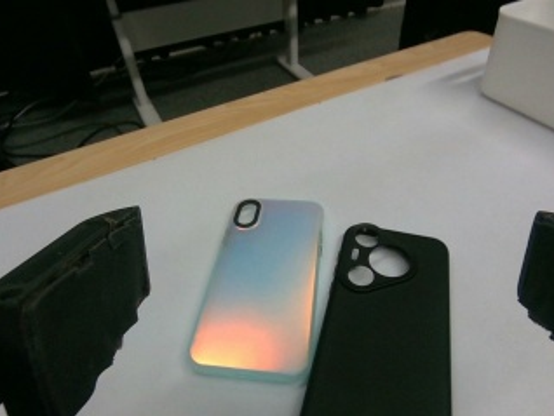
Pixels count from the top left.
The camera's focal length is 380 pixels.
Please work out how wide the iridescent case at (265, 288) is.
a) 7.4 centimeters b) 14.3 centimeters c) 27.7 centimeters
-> a)
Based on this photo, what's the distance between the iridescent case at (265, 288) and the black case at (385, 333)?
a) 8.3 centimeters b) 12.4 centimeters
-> a)
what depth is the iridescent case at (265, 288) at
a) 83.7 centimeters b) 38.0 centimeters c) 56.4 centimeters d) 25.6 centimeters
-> d)
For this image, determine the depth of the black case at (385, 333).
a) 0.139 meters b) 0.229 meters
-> b)
